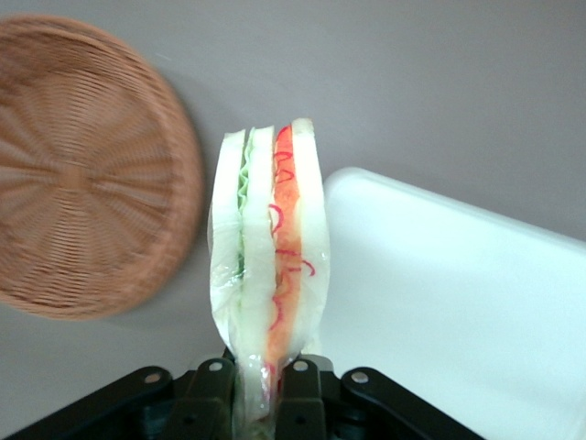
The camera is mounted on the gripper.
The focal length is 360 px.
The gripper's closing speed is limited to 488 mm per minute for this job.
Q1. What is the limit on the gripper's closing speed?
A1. The limit is 488 mm per minute.

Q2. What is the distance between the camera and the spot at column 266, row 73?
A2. Estimated at 370 millimetres.

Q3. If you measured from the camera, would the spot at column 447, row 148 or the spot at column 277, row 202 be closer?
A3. The spot at column 277, row 202 is closer to the camera.

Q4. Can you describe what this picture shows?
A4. A black gripper holds a wrapped sandwich above a grey surface, with a round wicker basket on the left and a white tray on the right.

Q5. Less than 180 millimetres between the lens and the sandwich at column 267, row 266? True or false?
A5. True.

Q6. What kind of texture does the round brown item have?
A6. It has a woven wicker texture.

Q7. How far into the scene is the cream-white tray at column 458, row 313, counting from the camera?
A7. Depth: 395 millimetres.

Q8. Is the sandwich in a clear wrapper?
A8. Yes, it is.

